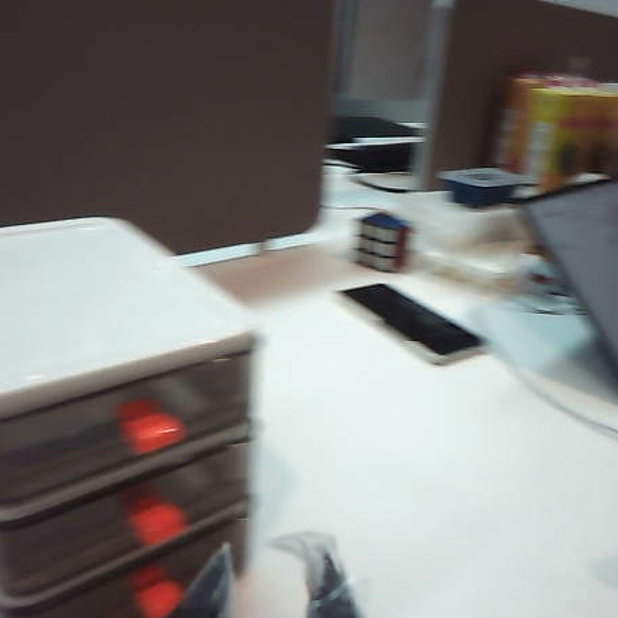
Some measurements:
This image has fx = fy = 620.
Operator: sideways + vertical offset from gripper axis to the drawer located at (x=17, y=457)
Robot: 0.114 m to the left, 0.079 m down
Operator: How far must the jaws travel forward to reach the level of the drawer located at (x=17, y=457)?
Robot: 0.118 m
